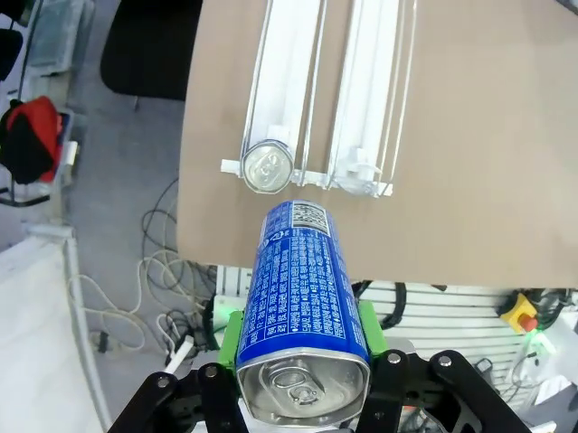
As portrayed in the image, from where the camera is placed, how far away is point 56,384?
1.270 m

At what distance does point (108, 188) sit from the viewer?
1.361 metres

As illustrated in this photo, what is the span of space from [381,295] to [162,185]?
42.34 inches

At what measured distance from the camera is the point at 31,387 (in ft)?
3.475

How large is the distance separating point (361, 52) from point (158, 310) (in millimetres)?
1501

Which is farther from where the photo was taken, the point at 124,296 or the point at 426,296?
the point at 124,296

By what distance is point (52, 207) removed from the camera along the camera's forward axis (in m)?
1.372

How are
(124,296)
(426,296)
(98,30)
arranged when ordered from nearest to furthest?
1. (426,296)
2. (98,30)
3. (124,296)

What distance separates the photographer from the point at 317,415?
0.366 ft

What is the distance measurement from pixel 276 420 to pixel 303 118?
39.5 centimetres

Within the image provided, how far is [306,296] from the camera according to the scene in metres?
0.122

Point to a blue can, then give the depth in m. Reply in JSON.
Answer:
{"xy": [301, 307], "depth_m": 0.117}

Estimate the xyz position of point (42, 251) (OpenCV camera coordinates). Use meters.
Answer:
(-1.220, 0.156, 1.293)

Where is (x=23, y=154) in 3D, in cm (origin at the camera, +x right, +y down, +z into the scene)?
(-112.6, -28.2, 104.4)

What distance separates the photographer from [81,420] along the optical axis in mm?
1449

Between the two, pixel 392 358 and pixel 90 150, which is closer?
pixel 392 358

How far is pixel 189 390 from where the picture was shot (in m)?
0.098

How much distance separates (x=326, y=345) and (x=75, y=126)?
5.380ft
